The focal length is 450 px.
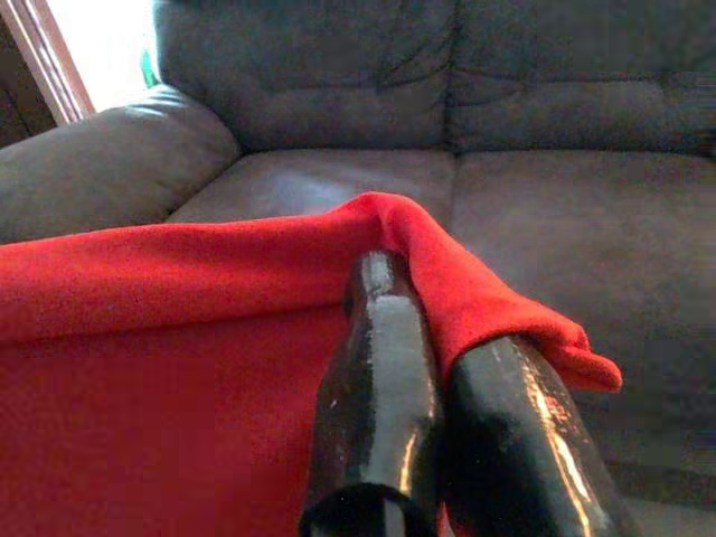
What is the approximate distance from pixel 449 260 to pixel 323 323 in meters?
0.037

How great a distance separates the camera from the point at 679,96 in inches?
28.55

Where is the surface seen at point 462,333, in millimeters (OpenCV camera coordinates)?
(15, 10, 63)

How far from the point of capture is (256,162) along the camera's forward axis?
87.5cm

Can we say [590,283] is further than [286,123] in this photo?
No

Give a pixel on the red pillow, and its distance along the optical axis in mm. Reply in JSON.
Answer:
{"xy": [169, 369], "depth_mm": 103}

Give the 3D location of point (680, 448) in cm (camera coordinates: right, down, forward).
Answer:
(37.6, 21.8, 51.6)

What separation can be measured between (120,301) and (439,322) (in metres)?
0.067

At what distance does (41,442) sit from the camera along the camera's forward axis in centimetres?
10.4

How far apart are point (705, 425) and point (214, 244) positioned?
599 mm

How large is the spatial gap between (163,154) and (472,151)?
557mm

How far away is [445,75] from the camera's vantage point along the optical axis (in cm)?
83.0

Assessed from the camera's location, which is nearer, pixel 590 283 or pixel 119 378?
pixel 119 378

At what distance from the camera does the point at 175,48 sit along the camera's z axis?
0.922 metres

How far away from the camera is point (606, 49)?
735 millimetres

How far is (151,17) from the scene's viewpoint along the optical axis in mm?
928

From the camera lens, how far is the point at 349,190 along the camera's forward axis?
29.29 inches

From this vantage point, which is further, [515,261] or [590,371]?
[515,261]
